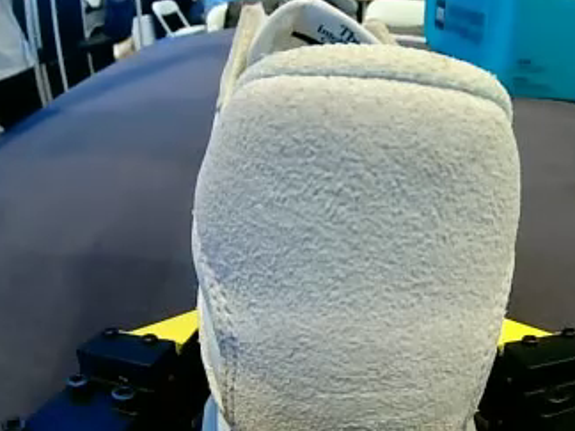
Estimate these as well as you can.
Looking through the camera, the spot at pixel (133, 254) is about 196 millimeters away.
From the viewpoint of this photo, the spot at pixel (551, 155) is 253 millimeters away.
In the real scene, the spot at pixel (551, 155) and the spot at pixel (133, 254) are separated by 317 millimeters, point to point.
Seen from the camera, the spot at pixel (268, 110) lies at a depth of 63 millimeters.
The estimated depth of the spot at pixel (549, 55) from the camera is 329 millimeters.
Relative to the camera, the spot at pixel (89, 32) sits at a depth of 2761 millimeters.
